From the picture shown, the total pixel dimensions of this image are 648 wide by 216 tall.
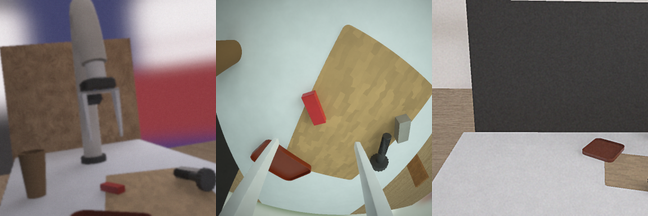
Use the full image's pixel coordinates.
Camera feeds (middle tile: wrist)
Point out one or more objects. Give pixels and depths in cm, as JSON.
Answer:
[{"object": "block", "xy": [314, 107], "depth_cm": 22.0}, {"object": "bolt", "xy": [382, 150], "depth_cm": 25.1}, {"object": "tray", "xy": [284, 163], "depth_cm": 33.1}]

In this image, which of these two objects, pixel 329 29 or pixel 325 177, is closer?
pixel 329 29

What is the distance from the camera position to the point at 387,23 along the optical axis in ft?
0.517

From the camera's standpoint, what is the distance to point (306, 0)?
14.7 centimetres

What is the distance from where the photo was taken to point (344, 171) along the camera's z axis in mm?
347

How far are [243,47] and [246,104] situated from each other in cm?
11.8

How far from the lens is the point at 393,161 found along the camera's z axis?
32.7cm

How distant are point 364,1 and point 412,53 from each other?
11.6 cm

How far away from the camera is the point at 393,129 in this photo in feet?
0.853

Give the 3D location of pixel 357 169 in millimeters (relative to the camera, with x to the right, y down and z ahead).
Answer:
(95, 177, 341)

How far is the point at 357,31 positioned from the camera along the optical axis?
168 mm

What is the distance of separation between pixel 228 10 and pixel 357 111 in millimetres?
309

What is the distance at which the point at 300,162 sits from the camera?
31.0 cm

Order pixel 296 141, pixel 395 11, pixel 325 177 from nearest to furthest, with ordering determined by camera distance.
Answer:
pixel 395 11, pixel 296 141, pixel 325 177

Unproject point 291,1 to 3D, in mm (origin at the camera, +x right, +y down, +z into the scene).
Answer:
(-50, -157, 148)

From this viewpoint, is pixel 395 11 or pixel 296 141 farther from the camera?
pixel 296 141

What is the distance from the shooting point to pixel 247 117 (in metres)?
0.259

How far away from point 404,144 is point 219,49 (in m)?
0.426
